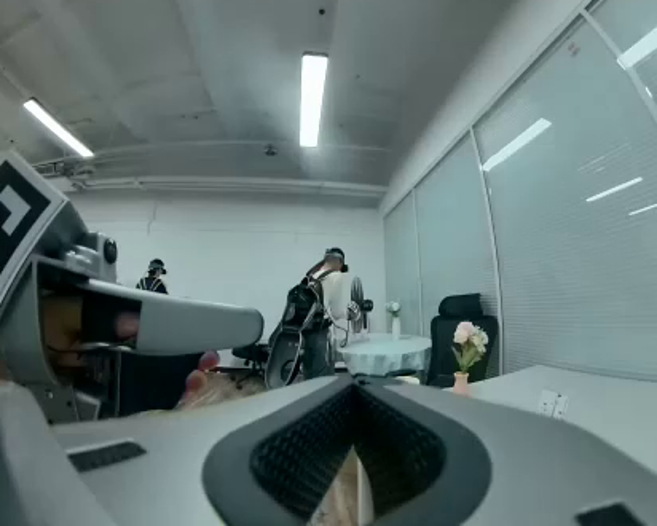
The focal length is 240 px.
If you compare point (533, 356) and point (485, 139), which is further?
point (485, 139)

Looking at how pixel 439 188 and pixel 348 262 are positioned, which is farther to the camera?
pixel 348 262

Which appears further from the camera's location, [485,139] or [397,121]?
[397,121]

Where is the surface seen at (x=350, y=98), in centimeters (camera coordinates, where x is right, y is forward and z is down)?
(25.2, 277.2, -217.6)

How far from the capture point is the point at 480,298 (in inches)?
58.78

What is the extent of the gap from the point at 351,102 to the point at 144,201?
3983 mm

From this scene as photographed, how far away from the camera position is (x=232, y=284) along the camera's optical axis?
3.673 m

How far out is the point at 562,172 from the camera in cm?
82.8

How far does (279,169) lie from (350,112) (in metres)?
1.522

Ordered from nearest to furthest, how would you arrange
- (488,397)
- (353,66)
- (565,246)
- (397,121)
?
(488,397)
(565,246)
(353,66)
(397,121)

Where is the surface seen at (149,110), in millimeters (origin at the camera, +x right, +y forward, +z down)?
(-2883, 2953, -2351)

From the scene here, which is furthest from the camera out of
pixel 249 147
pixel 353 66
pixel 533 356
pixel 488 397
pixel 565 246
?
pixel 249 147

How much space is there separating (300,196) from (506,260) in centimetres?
333.1

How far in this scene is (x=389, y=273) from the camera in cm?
341.6

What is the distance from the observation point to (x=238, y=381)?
3026 mm

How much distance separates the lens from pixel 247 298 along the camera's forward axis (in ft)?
11.958

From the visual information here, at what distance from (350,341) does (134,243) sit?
4095mm

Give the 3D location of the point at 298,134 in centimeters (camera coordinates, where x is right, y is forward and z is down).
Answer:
(-49.5, 354.6, -203.7)

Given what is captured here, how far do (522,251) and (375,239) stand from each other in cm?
275.4

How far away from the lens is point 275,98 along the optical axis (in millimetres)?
2856

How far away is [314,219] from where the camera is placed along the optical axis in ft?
12.826

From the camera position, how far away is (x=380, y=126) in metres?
3.220

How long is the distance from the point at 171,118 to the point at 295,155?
2163mm
